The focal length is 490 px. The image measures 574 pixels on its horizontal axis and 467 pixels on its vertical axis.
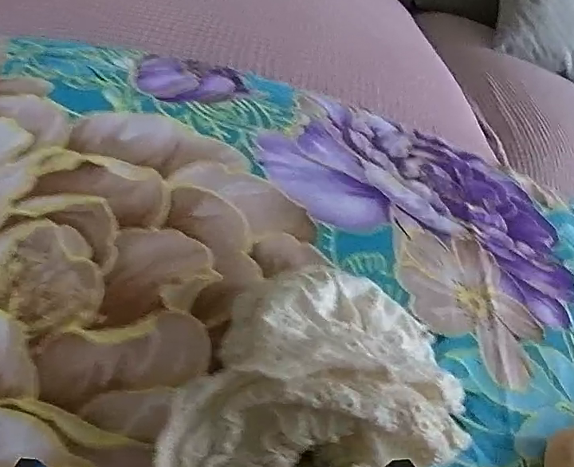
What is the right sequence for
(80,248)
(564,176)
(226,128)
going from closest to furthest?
(80,248)
(226,128)
(564,176)

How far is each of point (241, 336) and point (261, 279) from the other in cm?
4.4

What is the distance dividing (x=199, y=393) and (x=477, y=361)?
0.426 ft

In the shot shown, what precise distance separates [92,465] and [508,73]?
0.64 metres

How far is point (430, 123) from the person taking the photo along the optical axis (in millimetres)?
369

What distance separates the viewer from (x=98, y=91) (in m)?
0.25

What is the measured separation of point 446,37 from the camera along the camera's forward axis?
695 millimetres

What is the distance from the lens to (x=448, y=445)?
127mm

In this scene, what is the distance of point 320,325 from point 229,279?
5.0cm

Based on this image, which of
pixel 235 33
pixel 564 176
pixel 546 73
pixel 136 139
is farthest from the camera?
pixel 546 73

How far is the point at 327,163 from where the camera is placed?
0.853 feet

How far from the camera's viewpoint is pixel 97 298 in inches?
6.22

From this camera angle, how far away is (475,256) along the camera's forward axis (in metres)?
0.24

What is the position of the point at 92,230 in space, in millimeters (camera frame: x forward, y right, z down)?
(180, -75, -3)

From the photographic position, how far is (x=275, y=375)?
11.6 centimetres

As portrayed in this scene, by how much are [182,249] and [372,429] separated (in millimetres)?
102

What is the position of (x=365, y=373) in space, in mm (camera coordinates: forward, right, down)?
(121, 21, 35)

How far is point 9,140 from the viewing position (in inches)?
7.91

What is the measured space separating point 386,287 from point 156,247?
0.318 ft

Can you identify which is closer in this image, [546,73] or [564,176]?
[564,176]

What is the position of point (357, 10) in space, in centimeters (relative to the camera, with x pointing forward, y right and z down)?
(51.3, 8.6, -25.4)

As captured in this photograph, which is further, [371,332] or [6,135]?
[6,135]

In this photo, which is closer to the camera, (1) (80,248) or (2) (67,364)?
(2) (67,364)
